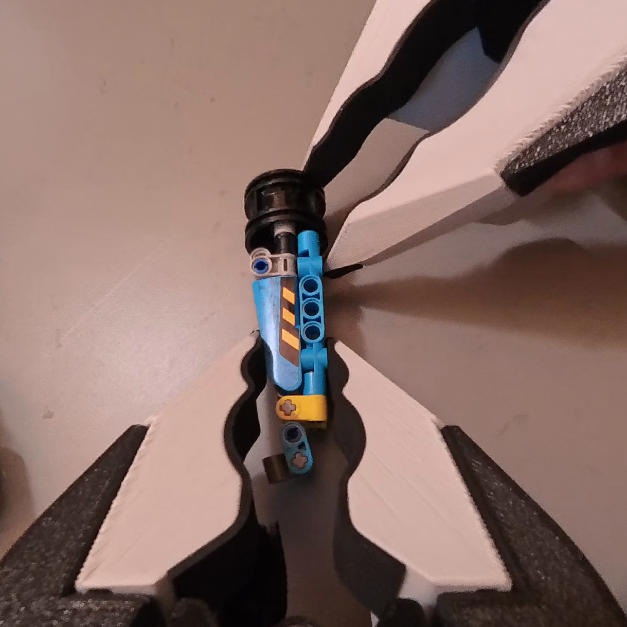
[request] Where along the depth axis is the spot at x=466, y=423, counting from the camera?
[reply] approx. 5.5in
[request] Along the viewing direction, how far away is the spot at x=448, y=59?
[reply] approx. 5.7in
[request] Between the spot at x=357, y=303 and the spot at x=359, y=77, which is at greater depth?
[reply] the spot at x=357, y=303
